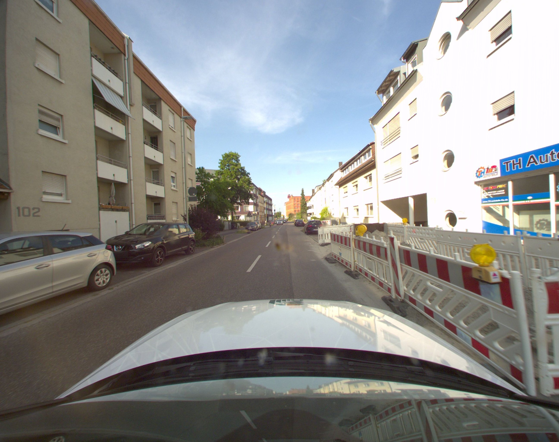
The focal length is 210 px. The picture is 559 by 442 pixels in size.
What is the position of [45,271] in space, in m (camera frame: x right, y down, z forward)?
(-4.42, 0.96, 3.89)

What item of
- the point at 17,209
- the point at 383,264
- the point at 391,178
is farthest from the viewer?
the point at 391,178

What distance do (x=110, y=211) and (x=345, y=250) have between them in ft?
49.1

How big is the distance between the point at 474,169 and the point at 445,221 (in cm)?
287

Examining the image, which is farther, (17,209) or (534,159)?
(17,209)

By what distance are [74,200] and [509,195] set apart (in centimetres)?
1827

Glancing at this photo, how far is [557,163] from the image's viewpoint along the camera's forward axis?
5.88 m

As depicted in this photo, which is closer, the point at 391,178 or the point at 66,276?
the point at 66,276

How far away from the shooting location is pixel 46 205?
8876 mm

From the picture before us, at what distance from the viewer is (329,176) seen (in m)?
42.9

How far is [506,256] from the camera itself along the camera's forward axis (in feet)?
13.0

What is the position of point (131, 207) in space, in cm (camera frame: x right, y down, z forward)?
(-996, -80, 1371)

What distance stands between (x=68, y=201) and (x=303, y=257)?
36.9 ft

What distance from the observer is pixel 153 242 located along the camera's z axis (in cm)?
739

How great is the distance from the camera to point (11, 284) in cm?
344

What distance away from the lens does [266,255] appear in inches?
362

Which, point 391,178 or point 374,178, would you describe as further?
point 374,178

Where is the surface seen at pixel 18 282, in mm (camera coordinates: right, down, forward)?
(-4400, 1032, 3471)

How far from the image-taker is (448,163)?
11.1m

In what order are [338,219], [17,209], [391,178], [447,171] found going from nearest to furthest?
[17,209] < [447,171] < [391,178] < [338,219]

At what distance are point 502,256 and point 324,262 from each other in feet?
14.7

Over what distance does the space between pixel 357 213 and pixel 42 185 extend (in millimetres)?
24290

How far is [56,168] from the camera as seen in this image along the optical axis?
30.6 ft
